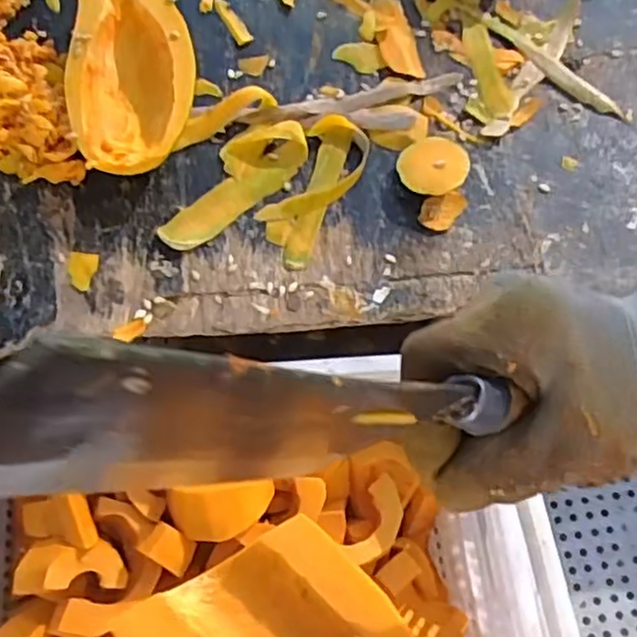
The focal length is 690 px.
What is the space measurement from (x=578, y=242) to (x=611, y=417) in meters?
0.554

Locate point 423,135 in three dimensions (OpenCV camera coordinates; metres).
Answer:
(0.114, -0.201, 0.768)

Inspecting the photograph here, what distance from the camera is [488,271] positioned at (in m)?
0.728

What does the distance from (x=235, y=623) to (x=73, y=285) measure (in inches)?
15.05

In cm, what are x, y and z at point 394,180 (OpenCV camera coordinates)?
(8.1, -14.9, 75.3)

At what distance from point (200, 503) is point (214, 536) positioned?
0.117 ft

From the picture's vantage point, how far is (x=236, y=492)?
2.253 feet

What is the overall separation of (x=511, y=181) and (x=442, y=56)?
0.612ft

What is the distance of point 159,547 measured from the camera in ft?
2.204

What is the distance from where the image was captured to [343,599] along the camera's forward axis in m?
0.390

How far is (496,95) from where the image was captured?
821 mm

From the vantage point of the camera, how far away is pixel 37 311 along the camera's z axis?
65.1 centimetres

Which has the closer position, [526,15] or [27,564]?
[27,564]

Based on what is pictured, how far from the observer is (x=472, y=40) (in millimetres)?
856

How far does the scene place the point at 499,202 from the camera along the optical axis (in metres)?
0.760

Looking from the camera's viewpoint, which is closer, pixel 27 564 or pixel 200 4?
pixel 27 564

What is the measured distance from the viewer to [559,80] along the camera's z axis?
845mm

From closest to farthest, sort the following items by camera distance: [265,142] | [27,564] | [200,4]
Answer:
[27,564], [265,142], [200,4]

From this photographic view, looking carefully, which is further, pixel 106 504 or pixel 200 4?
pixel 200 4

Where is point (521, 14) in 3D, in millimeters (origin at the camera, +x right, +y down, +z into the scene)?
(254, -383, 886)

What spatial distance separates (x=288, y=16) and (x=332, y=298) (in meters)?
0.380

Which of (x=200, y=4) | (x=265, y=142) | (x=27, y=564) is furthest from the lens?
(x=200, y=4)

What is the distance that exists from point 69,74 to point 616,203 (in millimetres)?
597
